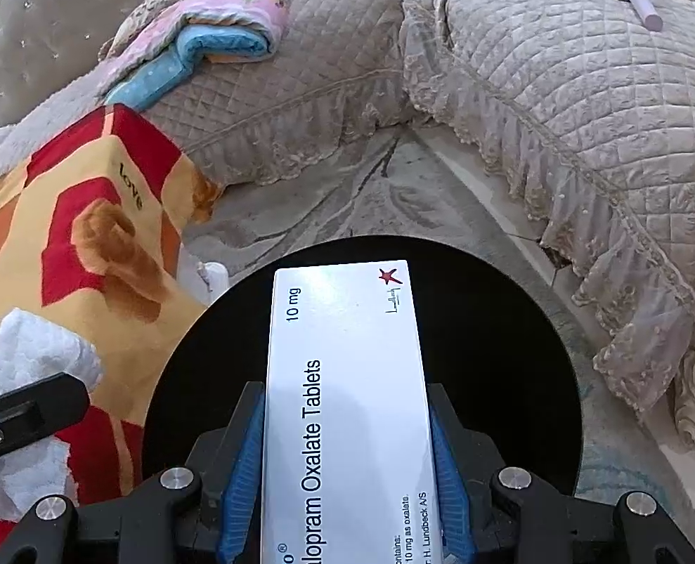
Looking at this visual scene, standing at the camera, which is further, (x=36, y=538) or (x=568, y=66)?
(x=568, y=66)

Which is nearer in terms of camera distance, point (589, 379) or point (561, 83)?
point (561, 83)

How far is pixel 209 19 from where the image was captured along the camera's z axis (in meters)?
0.76

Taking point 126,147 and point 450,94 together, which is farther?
point 450,94

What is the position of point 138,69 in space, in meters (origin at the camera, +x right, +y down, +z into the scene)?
(-0.482, -0.497, 0.836)

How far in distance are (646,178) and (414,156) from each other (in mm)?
670

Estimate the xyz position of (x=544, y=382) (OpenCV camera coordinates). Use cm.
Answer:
(8.5, 4.3, 17.0)

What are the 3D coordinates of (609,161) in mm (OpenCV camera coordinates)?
(323, -148, 450)

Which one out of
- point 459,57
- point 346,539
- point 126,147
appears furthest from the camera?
point 459,57

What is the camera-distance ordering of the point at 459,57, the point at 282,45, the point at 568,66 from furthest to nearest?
the point at 282,45 → the point at 459,57 → the point at 568,66

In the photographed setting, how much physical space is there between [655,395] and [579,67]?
17.74 inches

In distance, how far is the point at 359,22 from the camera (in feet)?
2.92

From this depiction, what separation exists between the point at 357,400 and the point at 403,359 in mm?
17

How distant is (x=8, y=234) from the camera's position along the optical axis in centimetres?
34.8

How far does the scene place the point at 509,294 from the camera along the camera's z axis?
0.19 metres

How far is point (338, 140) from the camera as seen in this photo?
1.09 metres

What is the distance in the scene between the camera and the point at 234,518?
0.07 metres

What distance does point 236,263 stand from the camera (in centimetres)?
95.9

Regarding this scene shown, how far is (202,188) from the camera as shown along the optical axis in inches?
24.37

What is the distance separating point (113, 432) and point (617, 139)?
570mm

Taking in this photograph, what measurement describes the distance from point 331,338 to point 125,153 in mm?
422

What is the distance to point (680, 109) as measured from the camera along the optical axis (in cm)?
35.4
